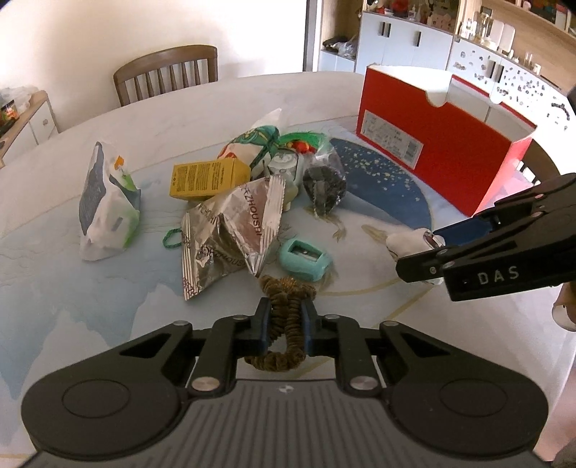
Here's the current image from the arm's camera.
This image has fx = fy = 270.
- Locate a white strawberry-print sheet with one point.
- White strawberry-print sheet not visible
